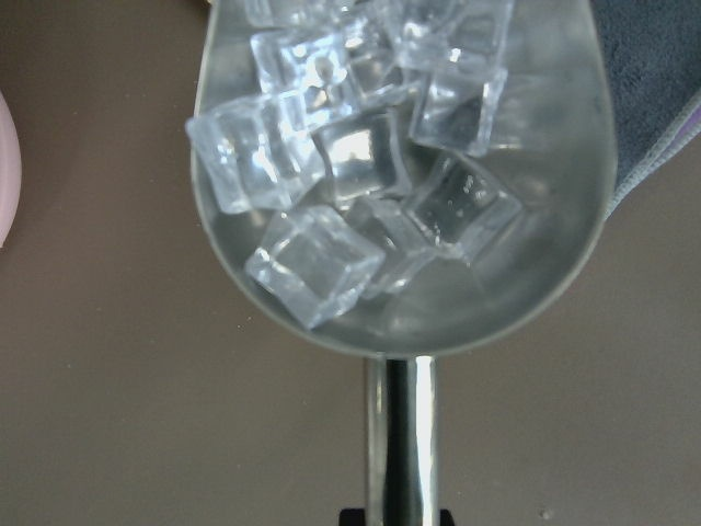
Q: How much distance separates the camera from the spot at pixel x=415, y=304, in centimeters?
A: 15.4 cm
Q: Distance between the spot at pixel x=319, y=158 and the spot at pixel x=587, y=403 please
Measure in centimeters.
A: 22.7 cm
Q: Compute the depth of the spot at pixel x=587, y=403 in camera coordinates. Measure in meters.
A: 0.287 m
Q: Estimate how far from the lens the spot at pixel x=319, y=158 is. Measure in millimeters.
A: 150 mm
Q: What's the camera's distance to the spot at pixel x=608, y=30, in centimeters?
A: 26.1 cm
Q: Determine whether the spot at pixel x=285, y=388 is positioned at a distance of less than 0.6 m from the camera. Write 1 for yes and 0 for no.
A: 1
